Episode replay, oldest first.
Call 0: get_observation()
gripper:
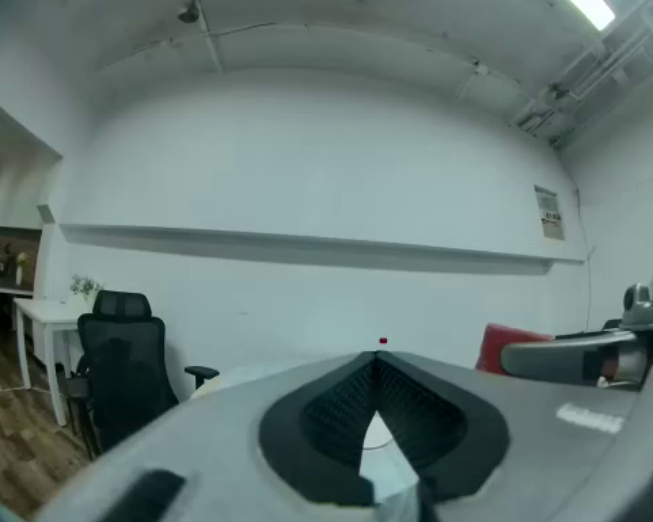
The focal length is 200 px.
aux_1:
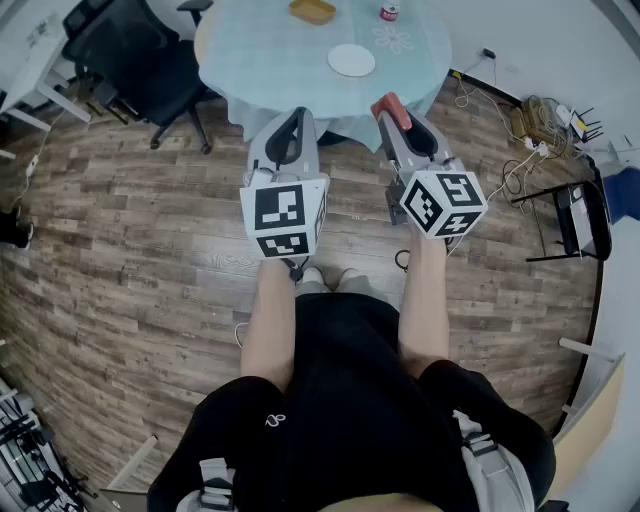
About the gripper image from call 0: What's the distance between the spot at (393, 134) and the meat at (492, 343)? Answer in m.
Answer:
I'd say 1.69 m.
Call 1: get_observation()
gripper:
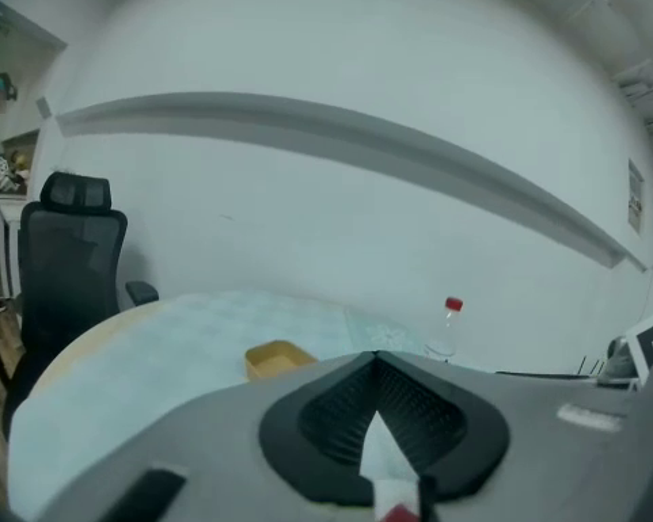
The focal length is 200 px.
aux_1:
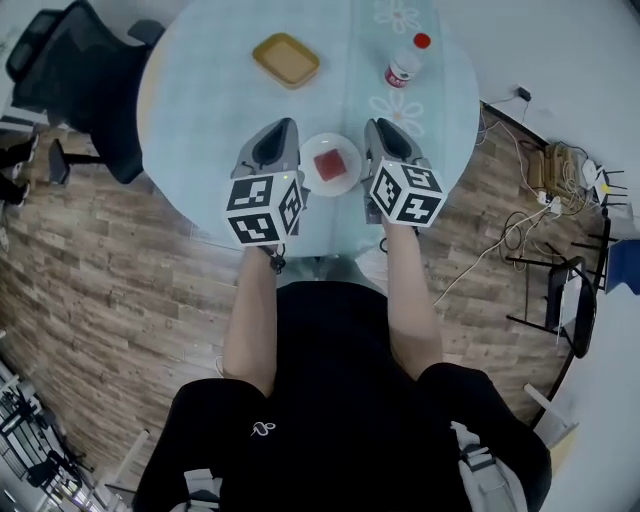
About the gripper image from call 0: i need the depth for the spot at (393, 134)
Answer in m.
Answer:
1.39 m.
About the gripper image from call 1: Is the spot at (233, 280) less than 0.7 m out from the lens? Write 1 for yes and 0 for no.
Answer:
0
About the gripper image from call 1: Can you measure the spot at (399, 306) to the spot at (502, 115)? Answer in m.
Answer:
About 1.01 m.
